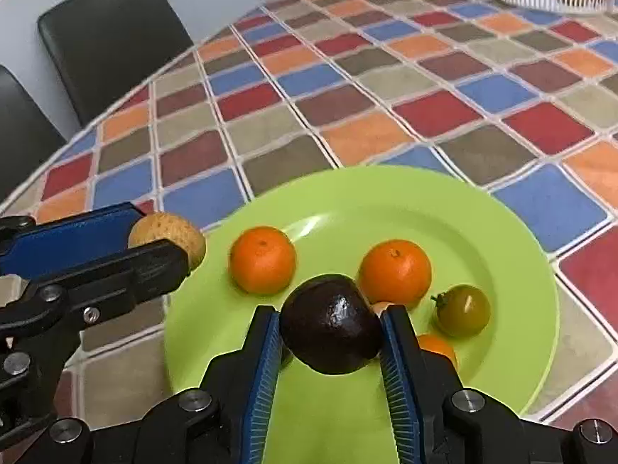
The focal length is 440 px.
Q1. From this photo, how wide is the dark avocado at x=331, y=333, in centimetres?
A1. 2.6 cm wide.

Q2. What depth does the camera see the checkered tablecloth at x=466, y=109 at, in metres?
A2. Close to 0.393 m.

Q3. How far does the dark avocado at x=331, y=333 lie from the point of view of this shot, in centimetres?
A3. Depth: 11.2 cm.

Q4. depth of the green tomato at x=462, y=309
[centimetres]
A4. It's about 20.5 cm away.

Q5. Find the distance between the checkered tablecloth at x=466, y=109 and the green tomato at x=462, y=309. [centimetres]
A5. Approximately 24.2 cm.

